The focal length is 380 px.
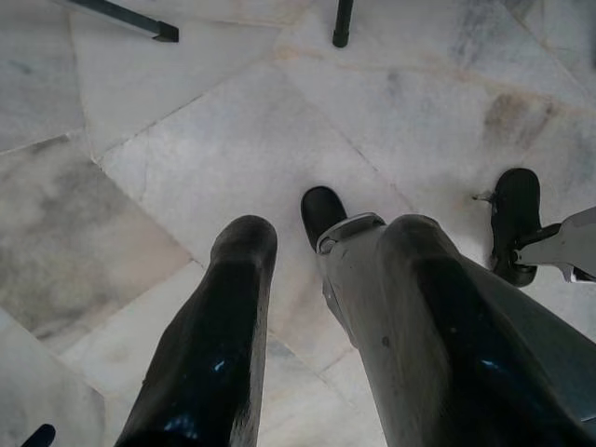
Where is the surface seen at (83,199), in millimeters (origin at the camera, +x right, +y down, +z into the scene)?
(-351, -37, 596)

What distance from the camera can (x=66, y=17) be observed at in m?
0.555

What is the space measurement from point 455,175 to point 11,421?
2.828ft

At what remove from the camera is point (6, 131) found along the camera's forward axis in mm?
579

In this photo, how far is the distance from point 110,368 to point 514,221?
0.697 metres

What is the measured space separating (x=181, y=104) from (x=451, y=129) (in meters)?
0.422

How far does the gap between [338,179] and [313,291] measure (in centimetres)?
18.9

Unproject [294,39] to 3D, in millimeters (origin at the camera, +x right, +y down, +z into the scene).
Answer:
(-15, -277, 569)

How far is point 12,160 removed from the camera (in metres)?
0.587

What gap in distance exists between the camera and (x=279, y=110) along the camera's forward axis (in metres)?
0.585

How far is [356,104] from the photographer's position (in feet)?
1.926

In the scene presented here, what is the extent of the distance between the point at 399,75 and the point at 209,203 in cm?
35.7

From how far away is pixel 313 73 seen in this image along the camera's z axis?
57.7 centimetres

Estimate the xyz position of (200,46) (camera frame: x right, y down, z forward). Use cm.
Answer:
(-15.6, -26.7, 56.7)

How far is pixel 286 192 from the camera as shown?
1.984 feet

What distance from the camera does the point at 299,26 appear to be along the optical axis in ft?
1.857

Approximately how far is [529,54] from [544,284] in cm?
37.8

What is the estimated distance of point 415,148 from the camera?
1.965ft
